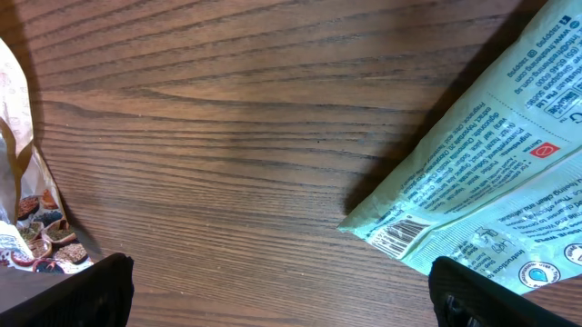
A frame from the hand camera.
**Question:** how far away is the teal packet from the gripper's fingertips in x, y and z? use centimetres and camera axes x right, y down, z forward, measuring from the fingertips.
**Answer:** (7.5, -1.8, 2.1)

**Question:** Work out the vector from the gripper's fingertips to the barcode, giving x, y, z in centimetres along the camera axes x right, y down, z forward.
**Answer:** (4.9, 0.2, 4.3)

